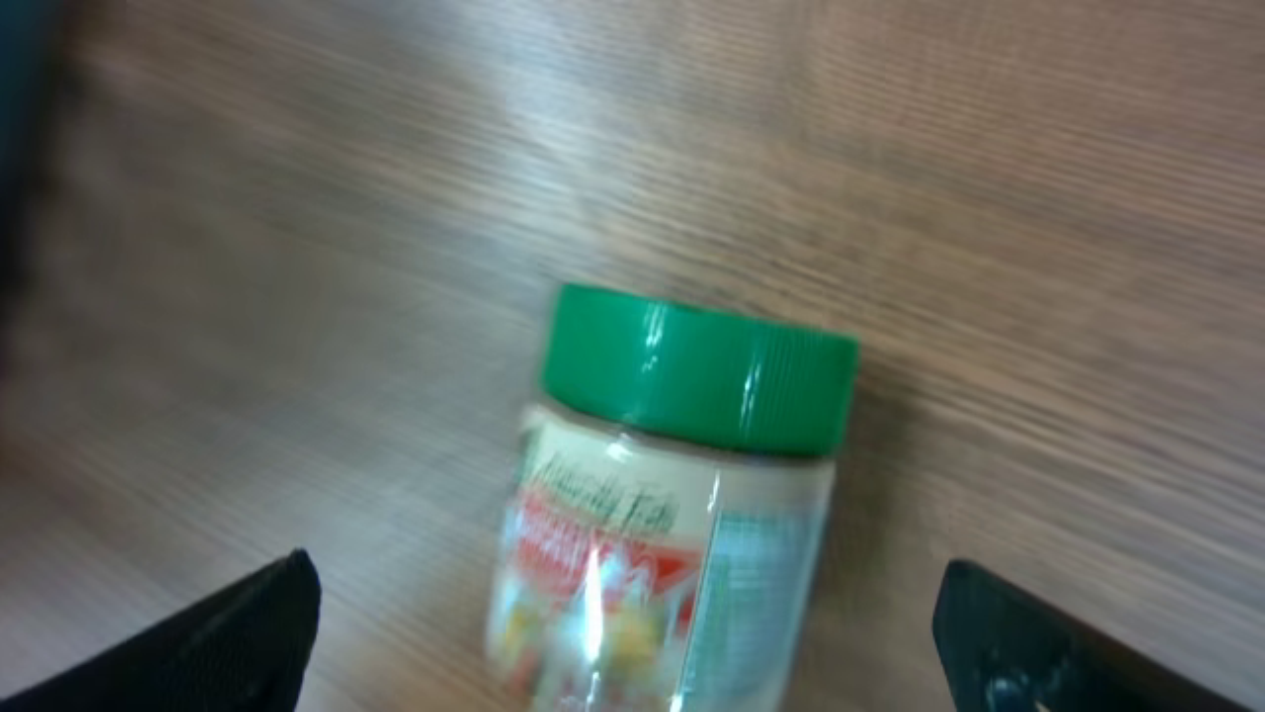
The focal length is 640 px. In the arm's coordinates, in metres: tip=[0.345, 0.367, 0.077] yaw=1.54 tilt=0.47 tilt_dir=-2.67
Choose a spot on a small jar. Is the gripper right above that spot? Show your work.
Small jar: pixel (682, 426)
Where the gripper would land: (656, 541)
Offset right in the image ≈ 0.004 m
Offset up in the image ≈ 0.021 m
Image right, in the arm's axes = (cos(yaw), sin(yaw)) = (cos(1.54), sin(1.54)) = (0.031, 1.000)
Image up, in the arm's axes = (-sin(yaw), cos(yaw)) = (-1.000, 0.031)
Move = offset right × image right + offset up × image up = 0.004 × (0.031, 1.000) + 0.021 × (-1.000, 0.031) = (-0.021, 0.005) m
Target = tip + move = (0.345, 0.367) + (-0.021, 0.005) = (0.324, 0.372) m
Length of the move = √((-0.021)² + 0.005²) = 0.022 m
Lined up (within 0.02 m)? 0.022 ≥ 0.02, so no
